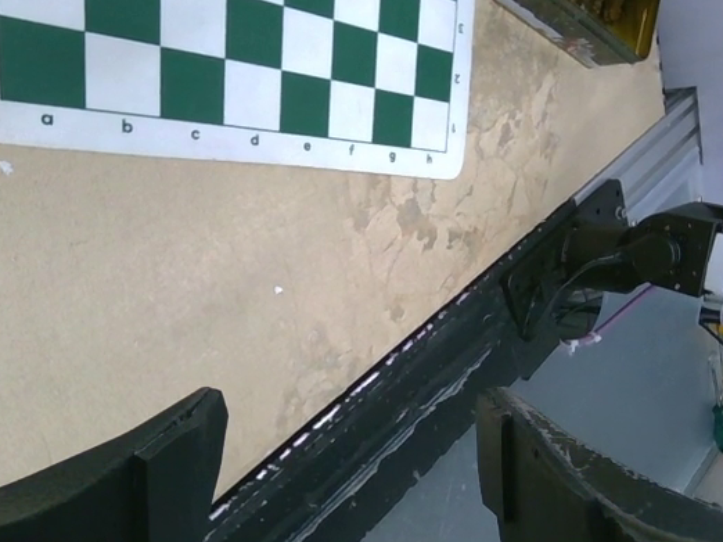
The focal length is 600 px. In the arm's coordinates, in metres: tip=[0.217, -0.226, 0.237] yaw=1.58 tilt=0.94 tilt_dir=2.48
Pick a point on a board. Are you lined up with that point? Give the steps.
Board: pixel (244, 61)
Where the gripper would land if it went straight down: (99, 297)
Error right in the image ≈ 0.085 m
Error up in the image ≈ 0.133 m
Image right, in the arm's axes = (cos(yaw), sin(yaw)) = (cos(1.58), sin(1.58)) = (-0.009, 1.000)
Image up, in the arm's axes = (-sin(yaw), cos(yaw)) = (-1.000, -0.009)
Move = error right · image right + error up · image up = 0.085 · (-0.009, 1.000) + 0.133 · (-1.000, -0.009) = (-0.134, 0.084) m
Goal = tip + move = (0.217, -0.226) + (-0.134, 0.084) = (0.083, -0.142) m
Length of the move = √((-0.134)² + 0.084²) = 0.158 m
Lined up (within 0.02 m)? 0.158 ≥ 0.02, so no
